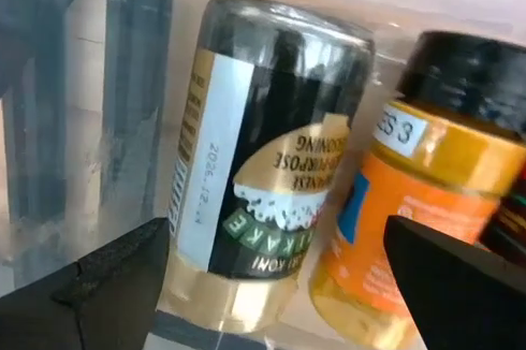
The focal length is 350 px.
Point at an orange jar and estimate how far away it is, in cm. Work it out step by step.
Location: (414, 188)
Endpoints: (351, 339), (504, 42)
Span in pixels = √((504 − 351)² + (339 − 42)²) = 334 px
Real span ≈ 11.4 cm
Distance from the camera = focal length × real span / span in pixels = 350 × 11.4 / 334 = 11.9 cm
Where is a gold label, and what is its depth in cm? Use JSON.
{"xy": [253, 177], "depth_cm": 10.9}
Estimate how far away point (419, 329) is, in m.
0.089
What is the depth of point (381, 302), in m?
0.126
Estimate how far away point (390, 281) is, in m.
0.123
